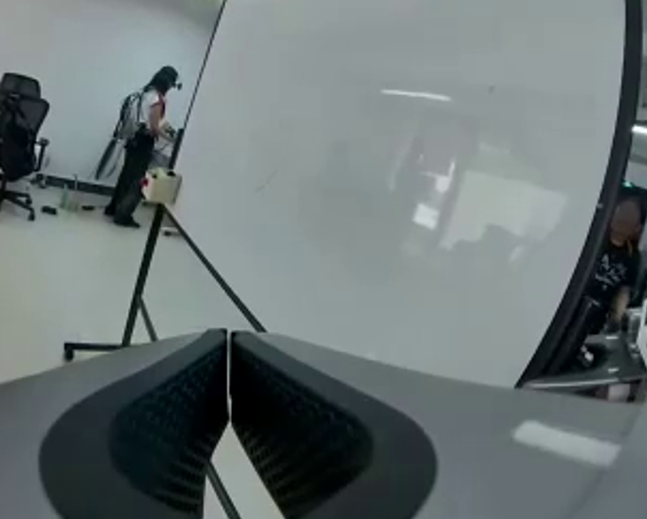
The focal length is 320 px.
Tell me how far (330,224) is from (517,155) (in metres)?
0.31

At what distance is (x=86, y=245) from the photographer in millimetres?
2017

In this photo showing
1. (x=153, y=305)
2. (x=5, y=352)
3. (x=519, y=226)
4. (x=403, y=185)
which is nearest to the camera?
(x=519, y=226)

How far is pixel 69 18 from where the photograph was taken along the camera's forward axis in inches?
76.30

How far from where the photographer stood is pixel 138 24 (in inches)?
96.58

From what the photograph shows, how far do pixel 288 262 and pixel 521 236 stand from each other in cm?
40.4

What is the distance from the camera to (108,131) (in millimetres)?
2781

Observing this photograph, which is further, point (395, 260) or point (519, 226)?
point (395, 260)

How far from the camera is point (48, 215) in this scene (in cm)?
207.6

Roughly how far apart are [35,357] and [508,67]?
5.851 feet

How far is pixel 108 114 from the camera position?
2.70 metres

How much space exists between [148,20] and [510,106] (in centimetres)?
380.1

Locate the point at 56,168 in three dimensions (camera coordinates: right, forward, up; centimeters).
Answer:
(-281.9, 257.4, 86.5)

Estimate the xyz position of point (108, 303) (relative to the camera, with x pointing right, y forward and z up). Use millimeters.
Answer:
(-1216, 1633, -317)

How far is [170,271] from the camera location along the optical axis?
2.33 m

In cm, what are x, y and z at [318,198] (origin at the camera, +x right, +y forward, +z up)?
(-0.8, 60.6, 11.3)

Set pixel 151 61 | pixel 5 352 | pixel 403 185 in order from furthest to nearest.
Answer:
1. pixel 151 61
2. pixel 5 352
3. pixel 403 185

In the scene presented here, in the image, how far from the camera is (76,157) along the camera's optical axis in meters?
2.67

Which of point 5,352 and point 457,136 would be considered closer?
point 457,136

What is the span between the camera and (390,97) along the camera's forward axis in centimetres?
50.2

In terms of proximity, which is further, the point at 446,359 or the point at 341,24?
the point at 341,24

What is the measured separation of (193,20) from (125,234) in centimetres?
265.2

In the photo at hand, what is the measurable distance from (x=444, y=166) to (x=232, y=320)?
1902 millimetres
